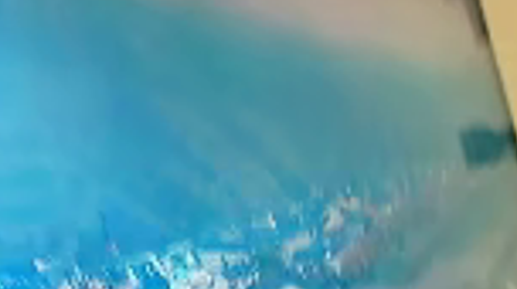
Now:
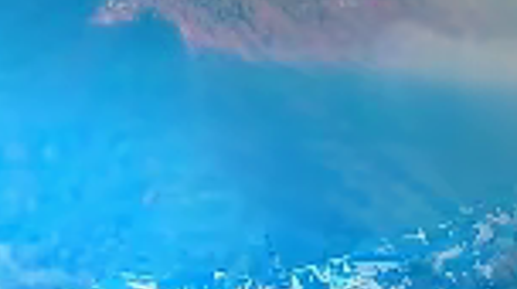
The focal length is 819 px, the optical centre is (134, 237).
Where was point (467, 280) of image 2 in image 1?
[317, 275]
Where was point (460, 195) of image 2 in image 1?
[315, 179]
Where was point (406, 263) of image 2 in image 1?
[254, 253]
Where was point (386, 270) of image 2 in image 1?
[232, 262]
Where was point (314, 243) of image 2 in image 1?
[159, 237]
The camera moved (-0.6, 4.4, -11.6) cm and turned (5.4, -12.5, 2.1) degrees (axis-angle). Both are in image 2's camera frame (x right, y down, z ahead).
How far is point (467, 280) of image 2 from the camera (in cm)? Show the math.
In image 1: (317, 275)
Lens distortion: small
Without the rotation = (317, 275) rotated by (-5.4, 12.5, -2.1) degrees = (523, 348)
Shift in y = 348 - 280 = 68 px
Pixels from centre = 348 - 237 = 111 px
Depth = (focal length * move down - pixels from centre * move ahead) / shift = (819 * 4.4 - 111 * (-11.6)) / 68 = (3603.6 - (-1287.6)) / 68 = 4891.2 / 68 = 71.9 cm
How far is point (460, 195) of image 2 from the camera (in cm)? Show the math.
In image 1: (315, 179)
Lens distortion: small
Without the rotation = (315, 179) rotated by (-5.4, 12.5, -2.1) degrees = (513, 245)
Shift in x = 513 - 460 = 53 px
Pixels from centre = 513 - 134 = 379 px
Depth = (focal length * move right - pixels from centre * move ahead) / shift = (819 * (-0.6) - 379 * (-11.6)) / 53 = (-491.4 - (-4396.4)) / 53 = 3905 / 53 = 73.7 cm
